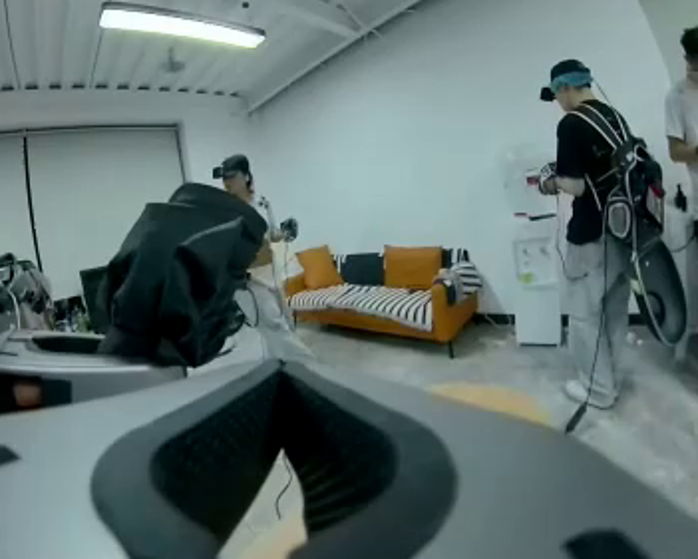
Prompt: What's the straight distance from the surface at [299, 187] over to the surface at [106, 243]? Use a full sentence.
Response: The real-world distance between the surface at [299, 187] and the surface at [106, 243] is approximately 6.9 feet.

Prompt: How much deeper does the surface at [106, 243] sit in the image than the surface at [454, 118]? Use a full sentence.
Response: The depth gap between the surface at [454, 118] and the farther surface at [106, 243] is 1.1 feet.

Prompt: Checking: how far is the surface at [533, 279] from my camera right now? Use a full sentence.
Response: From the lens, the surface at [533, 279] is about 5.9 feet away.

